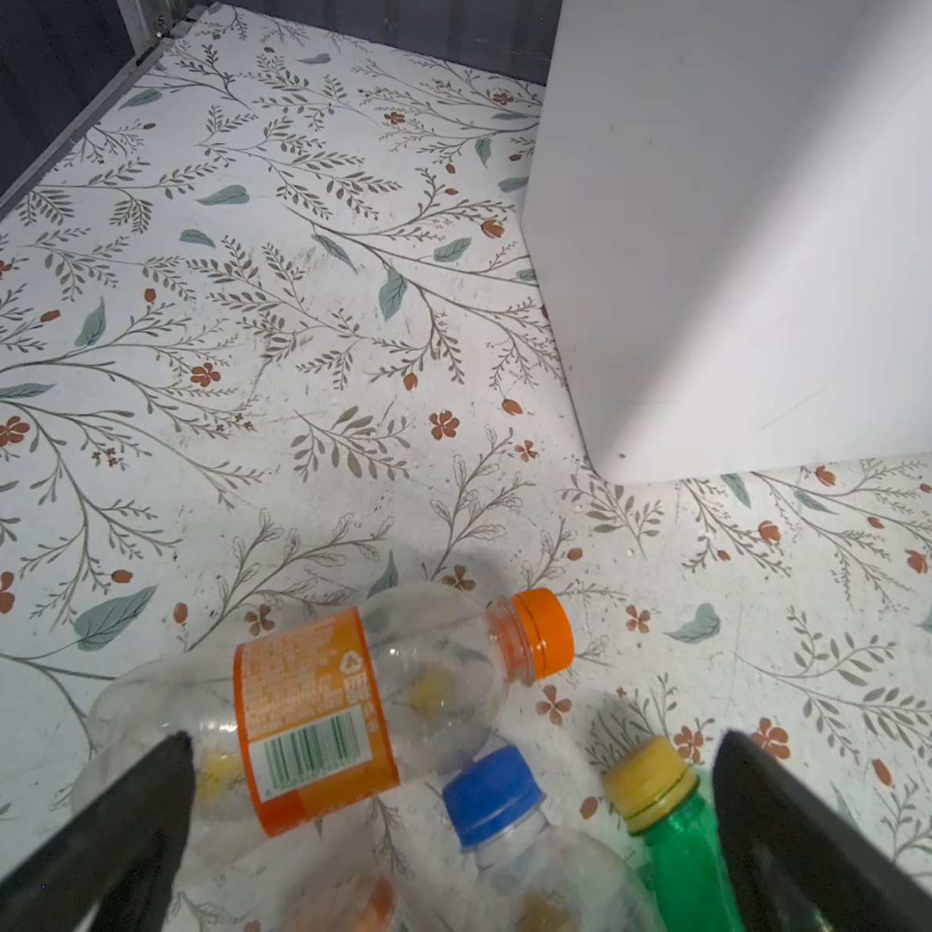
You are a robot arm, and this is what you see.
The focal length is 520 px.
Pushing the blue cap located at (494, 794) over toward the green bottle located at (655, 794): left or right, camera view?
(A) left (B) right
B

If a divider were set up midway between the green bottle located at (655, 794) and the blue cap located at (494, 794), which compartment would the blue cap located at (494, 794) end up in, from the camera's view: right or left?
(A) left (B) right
A

